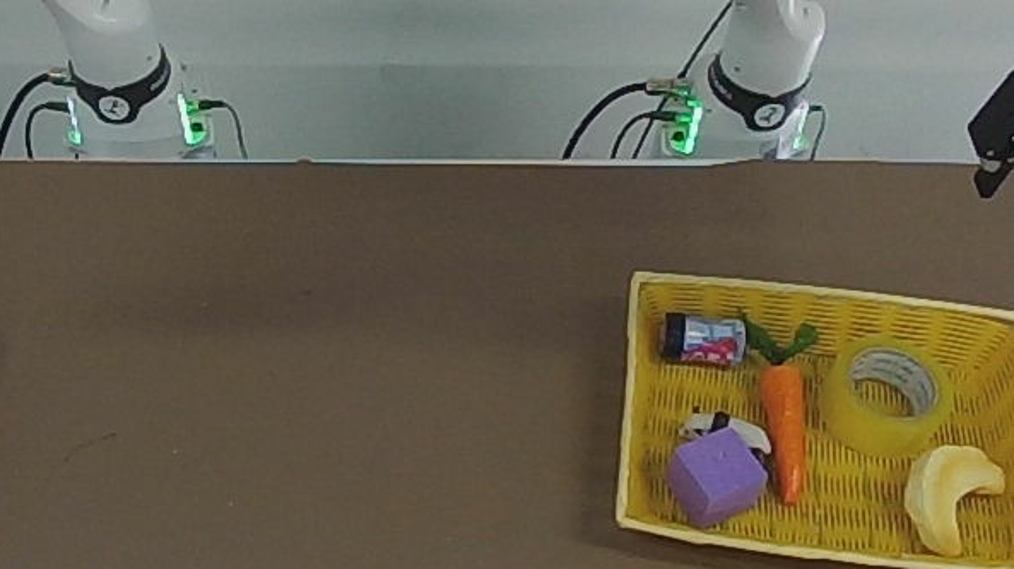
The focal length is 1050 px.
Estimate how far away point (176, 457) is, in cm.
100.8
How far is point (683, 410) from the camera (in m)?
1.035
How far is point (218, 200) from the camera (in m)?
1.211
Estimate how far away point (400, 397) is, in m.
1.052
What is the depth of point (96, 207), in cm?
120.7
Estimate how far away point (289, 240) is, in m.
1.174
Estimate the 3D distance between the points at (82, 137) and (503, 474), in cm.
74.9
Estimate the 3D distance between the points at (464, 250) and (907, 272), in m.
0.485
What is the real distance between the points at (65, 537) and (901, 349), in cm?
81.5
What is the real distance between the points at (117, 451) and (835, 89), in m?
1.557
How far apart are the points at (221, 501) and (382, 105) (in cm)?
118.2
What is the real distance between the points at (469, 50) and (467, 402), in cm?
103.3
